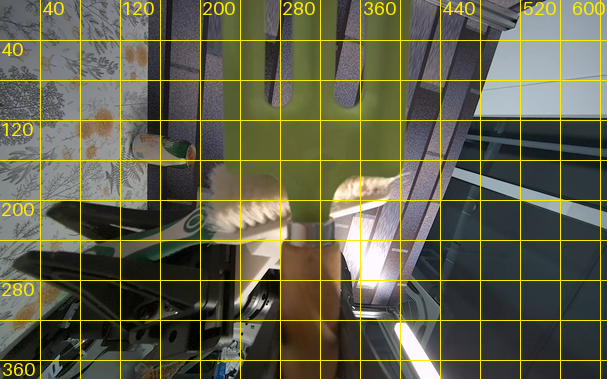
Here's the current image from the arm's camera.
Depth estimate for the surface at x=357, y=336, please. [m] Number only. 0.070
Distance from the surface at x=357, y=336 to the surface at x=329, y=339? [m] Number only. 0.011
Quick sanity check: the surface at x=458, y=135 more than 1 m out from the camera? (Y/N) N.
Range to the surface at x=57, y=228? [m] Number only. 0.326
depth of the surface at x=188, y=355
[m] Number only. 0.140
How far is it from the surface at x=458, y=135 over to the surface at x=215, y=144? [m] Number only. 0.781
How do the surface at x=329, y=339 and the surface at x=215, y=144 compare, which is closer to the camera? surface at x=329, y=339
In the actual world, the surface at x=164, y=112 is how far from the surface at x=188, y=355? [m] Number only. 0.616
